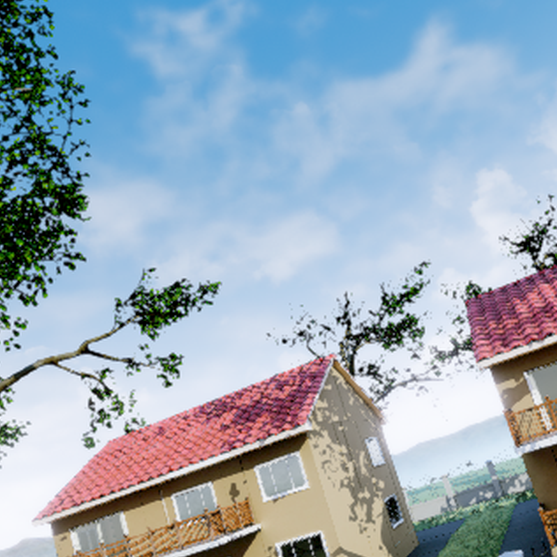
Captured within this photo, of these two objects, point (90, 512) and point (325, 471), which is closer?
point (325, 471)

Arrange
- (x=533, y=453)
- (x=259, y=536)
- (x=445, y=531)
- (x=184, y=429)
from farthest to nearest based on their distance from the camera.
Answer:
(x=445, y=531) → (x=184, y=429) → (x=259, y=536) → (x=533, y=453)

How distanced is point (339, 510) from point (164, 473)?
7.14 m

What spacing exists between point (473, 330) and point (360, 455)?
838 cm

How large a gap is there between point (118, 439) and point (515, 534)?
2034 centimetres

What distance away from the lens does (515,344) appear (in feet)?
56.7

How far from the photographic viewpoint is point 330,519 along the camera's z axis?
63.8 feet

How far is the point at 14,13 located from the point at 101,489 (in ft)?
56.4

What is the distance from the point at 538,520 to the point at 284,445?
12208mm

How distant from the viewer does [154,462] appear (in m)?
23.8

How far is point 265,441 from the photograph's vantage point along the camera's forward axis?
67.6 ft

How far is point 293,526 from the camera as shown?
65.7 feet

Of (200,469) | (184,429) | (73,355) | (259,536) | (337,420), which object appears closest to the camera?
(259,536)

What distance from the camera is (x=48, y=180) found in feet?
53.0

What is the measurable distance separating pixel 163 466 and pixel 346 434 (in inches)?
310

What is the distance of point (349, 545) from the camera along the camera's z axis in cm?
1975

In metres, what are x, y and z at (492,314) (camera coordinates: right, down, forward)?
(8.21, 1.51, 20.70)

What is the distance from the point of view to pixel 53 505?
2503 centimetres

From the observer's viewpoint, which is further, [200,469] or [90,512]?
[90,512]

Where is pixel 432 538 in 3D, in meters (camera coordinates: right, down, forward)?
(8.08, 13.79, 27.09)

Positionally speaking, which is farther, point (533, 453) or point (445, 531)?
point (445, 531)

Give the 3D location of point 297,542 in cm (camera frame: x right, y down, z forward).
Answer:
(69, 995, 1984)

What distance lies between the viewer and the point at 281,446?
68.7ft
